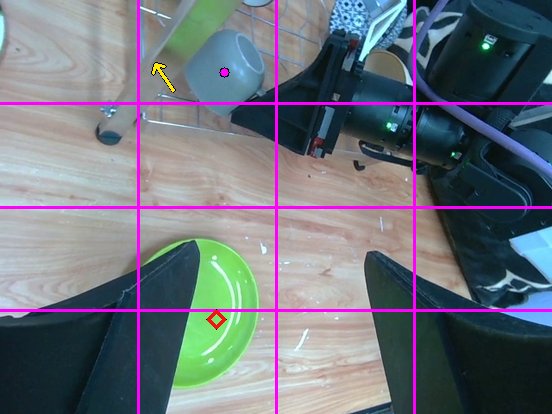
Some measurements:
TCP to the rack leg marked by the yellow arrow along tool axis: 115 mm.
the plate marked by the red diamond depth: 374 mm.
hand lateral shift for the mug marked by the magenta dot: 52 mm to the left.
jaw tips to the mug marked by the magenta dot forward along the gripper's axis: 193 mm.
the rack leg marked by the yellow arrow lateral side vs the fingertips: Left.
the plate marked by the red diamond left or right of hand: Left.
